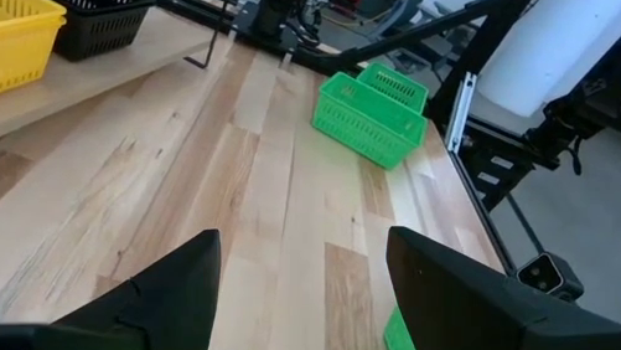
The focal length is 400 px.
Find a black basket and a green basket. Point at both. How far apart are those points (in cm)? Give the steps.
Black basket: at (107, 11), depth ≈ 37.8 cm
Green basket: at (371, 122), depth ≈ 53.1 cm
Gap in the image plane ≈ 30.1 cm
Depth gap = 53.1 − 37.8 = 15.3 cm
Straight-line distance = √(gap in the image plane² + depth gap²) = √(30.1² + 15.3²) = 33.8 cm
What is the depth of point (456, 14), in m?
0.69
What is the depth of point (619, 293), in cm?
240.0
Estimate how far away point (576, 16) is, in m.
3.10
